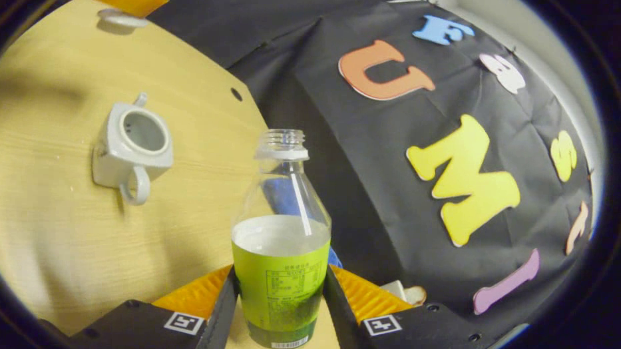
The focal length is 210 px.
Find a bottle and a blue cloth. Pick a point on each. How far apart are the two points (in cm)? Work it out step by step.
Bottle: at (281, 223), depth ≈ 10.8 cm
Blue cloth: at (278, 190), depth ≈ 11.5 cm
Offset in the image plane ≈ 1.9 cm
Depth offset = 11.5 − 10.8 = 0.7 cm
Total distance = √(offset in the image plane² + depth offset²) = √(1.9² + 0.7²) = 2.0 cm
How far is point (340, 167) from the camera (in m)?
0.631
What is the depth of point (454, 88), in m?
0.543
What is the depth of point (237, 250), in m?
0.111
